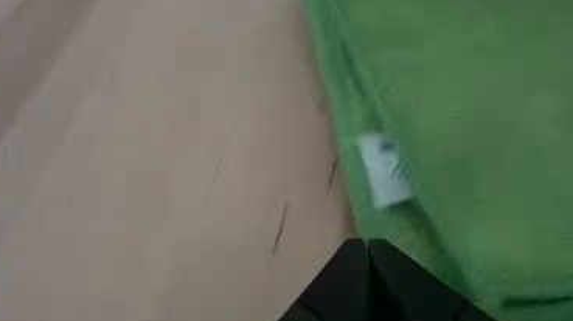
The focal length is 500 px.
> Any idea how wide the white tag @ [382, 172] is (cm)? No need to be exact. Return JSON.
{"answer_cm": 1}
